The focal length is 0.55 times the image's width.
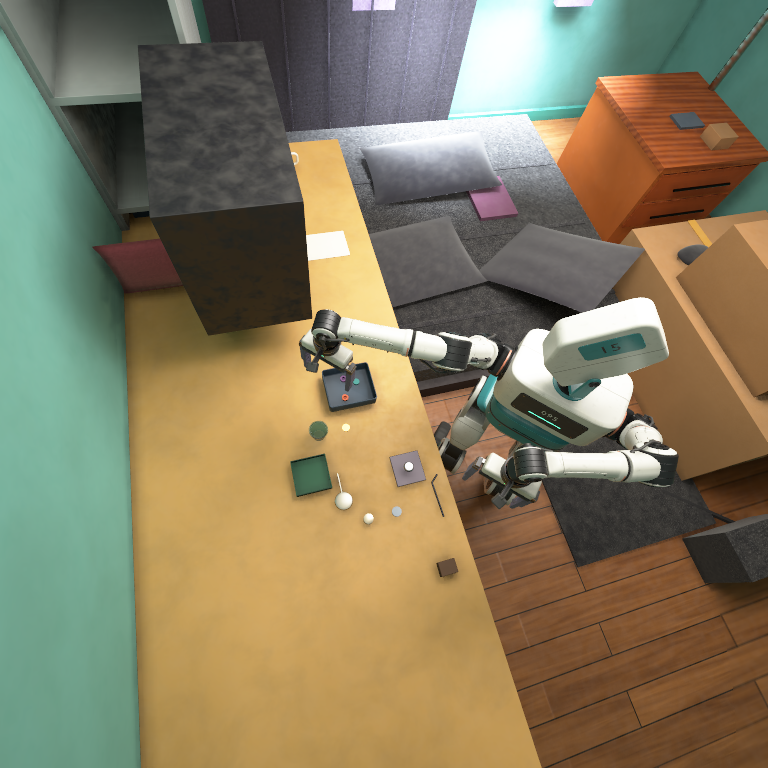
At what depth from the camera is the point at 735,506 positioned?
2.396 meters

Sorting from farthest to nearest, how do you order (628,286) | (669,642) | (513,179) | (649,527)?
(513,179), (628,286), (649,527), (669,642)

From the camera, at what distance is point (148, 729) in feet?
3.475

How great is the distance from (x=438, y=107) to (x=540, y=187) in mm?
1011

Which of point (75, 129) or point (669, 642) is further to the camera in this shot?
point (669, 642)

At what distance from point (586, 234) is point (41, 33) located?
2.756 m

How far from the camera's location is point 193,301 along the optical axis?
116.8cm

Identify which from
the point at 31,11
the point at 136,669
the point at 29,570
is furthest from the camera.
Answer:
the point at 31,11

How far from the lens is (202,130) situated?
1027 mm

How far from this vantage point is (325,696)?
3.688ft

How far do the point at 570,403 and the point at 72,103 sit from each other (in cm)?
164.0

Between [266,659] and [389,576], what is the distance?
0.383 metres

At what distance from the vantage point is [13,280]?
0.910 m

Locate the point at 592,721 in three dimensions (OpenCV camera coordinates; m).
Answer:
(0.910, 1.473, 1.902)

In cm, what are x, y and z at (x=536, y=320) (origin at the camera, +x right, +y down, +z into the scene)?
(86.3, -35.9, 246.6)

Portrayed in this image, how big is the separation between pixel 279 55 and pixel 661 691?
3.939 m

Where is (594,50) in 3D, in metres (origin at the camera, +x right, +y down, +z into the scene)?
(1.585, -2.510, 3.281)

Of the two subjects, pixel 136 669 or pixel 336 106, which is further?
pixel 336 106

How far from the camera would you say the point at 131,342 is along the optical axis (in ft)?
4.871

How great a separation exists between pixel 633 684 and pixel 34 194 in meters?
2.852

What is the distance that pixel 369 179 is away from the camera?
280.1 cm

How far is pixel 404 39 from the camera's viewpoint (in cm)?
274.7

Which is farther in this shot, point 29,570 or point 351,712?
point 351,712
